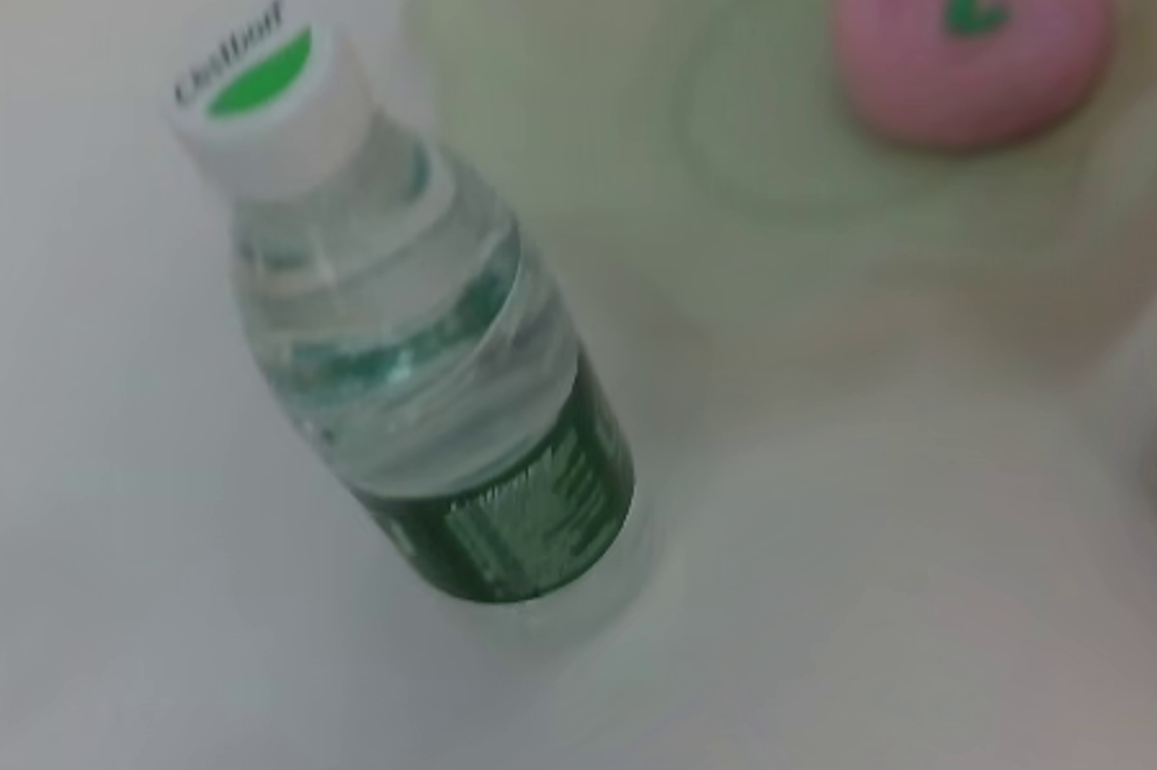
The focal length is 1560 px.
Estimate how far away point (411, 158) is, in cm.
27.7
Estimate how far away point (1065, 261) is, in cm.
38.0
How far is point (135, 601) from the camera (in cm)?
42.5
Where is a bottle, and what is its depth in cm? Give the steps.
Location: (429, 397)
Edge pixels: (269, 384), (519, 230)
Size in pixels = sqrt((519 - 269)^2 + (384 - 230)^2) = 294 px
Real size ≈ 5.6 cm
Depth = focal length * real size / size in pixels = 1560 * 5.6 / 294 = 29.7 cm
